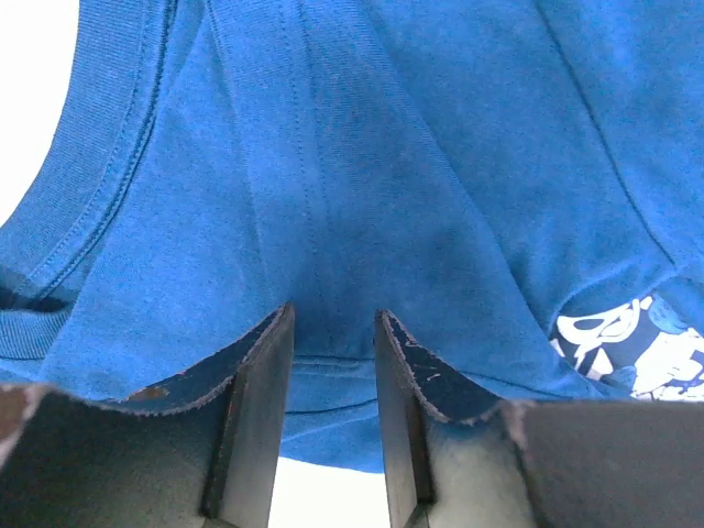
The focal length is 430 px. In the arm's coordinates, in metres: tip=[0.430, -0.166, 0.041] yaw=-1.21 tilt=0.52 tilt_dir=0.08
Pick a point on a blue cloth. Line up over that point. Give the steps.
Blue cloth: pixel (477, 169)
Spot straight below the gripper: (329, 300)
Gap right in the image: about 0.053 m
Gap up in the image: about 0.047 m
Image right, in the arm's axes = (cos(yaw), sin(yaw)) = (cos(-1.21), sin(-1.21)) = (0.353, -0.936)
Image up, in the arm's axes = (-sin(yaw), cos(yaw)) = (0.936, 0.353)
Move = gap right * image right + gap up * image up = 0.053 * (0.353, -0.936) + 0.047 * (0.936, 0.353) = (0.063, -0.033) m
Goal = tip + move = (0.430, -0.166) + (0.063, -0.033) = (0.493, -0.199) m
Distance to move = sqrt(0.063^2 + (-0.033)^2) = 0.071 m
Lined up to begin with (within 0.02 m)? 0.071 >= 0.02, so no
